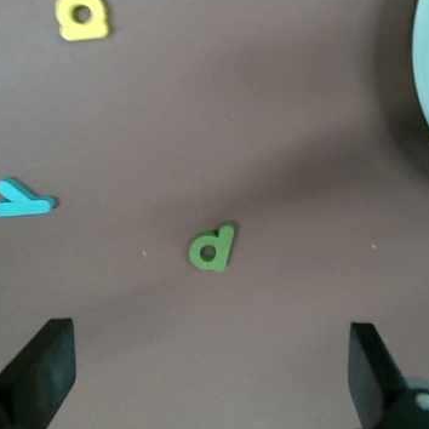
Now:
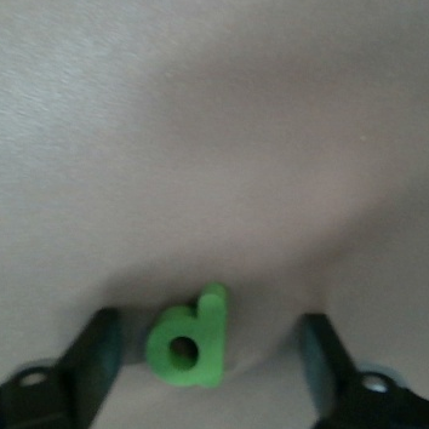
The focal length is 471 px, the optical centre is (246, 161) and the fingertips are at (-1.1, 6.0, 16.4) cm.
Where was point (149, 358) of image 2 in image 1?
[190, 253]
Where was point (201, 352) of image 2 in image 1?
[217, 253]
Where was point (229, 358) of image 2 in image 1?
[231, 259]
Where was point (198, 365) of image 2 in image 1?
[214, 260]
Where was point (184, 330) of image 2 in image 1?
[211, 242]
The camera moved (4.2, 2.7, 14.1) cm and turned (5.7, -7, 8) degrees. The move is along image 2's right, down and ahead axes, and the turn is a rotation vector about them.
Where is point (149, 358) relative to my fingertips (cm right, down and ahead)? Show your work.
Same point in image 1: (190, 253)
Lens distortion: small
Corrected for the turn = (190, 253) rotated by (-5.7, 7, -8) degrees = (264, 305)
Disparity in x = 264 − 149 = 115 px
Pixels from centre = 264 − 246 = 18 px
Depth = (focal length × move right − pixels from centre × move ahead) ÷ disparity = (471 × 4.2 − 18 × 14.1) ÷ 115 = (1978.2 − 253.8) ÷ 115 = 1724.4 ÷ 115 = 15.0 cm
Right of the camera = (x − centre x) × depth ÷ focal length = (149 − 246) × 15.0 ÷ 471 = -3.1 cm
Down from the camera = (y − centre y) × depth ÷ focal length = (358 − 161) × 15.0 ÷ 471 = 6.3 cm
Offset = (right, down, depth) − fingertips = (-3.1, 6.3, 15.0) − (-1.1, 6.0, 16.4) = (-2.0, 0.3, -1.4) cm
Between the fingers? maybe
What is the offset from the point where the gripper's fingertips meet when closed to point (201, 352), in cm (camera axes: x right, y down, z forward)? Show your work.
Same point in image 1: (217, 253)
Lens distortion: small
Corrected for the turn = (217, 253) rotated by (-5.7, 7, -8) degrees = (291, 302)
Disparity in x = 291 − 201 = 90 px
Pixels from centre = 291 − 246 = 45 px
Depth = (focal length × move right − pixels from centre × move ahead) ÷ disparity = (471 × 4.2 − 45 × 14.1) ÷ 90 = (1978.2 − 634.5) ÷ 90 = 1343.7 ÷ 90 = 14.9 cm
Right of the camera = (x − centre x) × depth ÷ focal length = (201 − 246) × 14.9 ÷ 471 = -1.4 cm
Down from the camera = (y − centre y) × depth ÷ focal length = (352 − 161) × 14.9 ÷ 471 = 6.0 cm
Offset = (right, down, depth) − fingertips = (-1.4, 6.0, 14.9) − (-1.1, 6.0, 16.4) = (-0.3, 0.0, -1.5) cm
Between the fingers? yes
